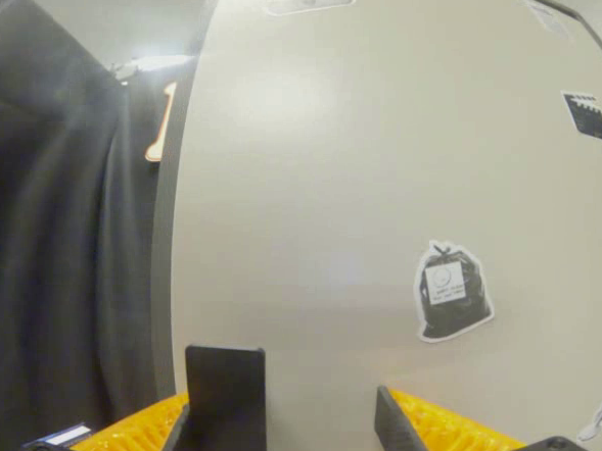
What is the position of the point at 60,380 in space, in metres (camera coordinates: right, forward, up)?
(-0.534, 0.516, -0.369)

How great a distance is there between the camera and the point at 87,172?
70.5 centimetres

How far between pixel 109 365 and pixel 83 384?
3.62 inches

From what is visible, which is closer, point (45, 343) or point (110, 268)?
point (45, 343)

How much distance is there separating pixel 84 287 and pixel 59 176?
300 millimetres

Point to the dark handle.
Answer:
(228, 437)

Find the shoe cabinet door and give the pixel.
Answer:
[401,212]

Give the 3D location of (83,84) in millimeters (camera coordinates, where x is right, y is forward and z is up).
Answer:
(-556, 656, 437)

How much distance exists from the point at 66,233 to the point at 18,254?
0.488 feet

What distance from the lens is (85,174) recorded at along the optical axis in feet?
2.285

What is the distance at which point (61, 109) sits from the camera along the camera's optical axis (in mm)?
599

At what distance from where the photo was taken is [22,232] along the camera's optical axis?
1.670 ft

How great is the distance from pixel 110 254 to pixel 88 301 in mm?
138

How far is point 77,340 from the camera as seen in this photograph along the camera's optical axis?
0.592 meters

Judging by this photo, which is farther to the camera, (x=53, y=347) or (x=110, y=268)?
(x=110, y=268)

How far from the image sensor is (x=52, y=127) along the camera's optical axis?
22.78 inches

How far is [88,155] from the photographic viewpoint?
70.4cm

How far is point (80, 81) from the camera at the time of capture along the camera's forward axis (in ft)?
2.103
